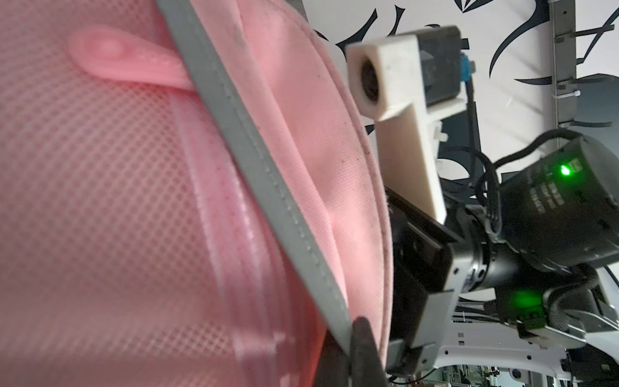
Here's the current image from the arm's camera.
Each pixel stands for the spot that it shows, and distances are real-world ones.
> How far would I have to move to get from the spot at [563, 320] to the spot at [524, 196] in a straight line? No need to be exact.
4 in
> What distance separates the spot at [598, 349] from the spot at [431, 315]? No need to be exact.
14 in
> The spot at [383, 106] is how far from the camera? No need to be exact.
5 in
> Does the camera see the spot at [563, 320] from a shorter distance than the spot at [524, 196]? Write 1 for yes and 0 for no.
0
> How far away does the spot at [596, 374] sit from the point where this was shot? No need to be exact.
12 in
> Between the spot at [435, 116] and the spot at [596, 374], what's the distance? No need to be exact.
16 in
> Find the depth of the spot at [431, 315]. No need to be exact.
5 in
